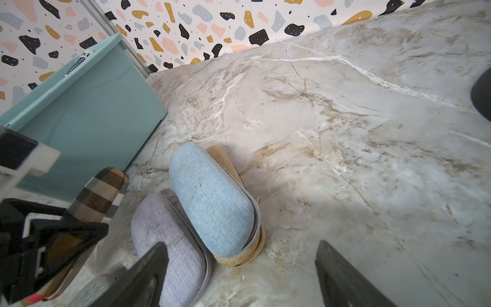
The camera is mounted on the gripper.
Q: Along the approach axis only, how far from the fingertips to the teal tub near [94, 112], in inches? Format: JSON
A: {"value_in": 9.7}
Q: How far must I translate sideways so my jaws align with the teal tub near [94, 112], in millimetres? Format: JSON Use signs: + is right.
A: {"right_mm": -270}
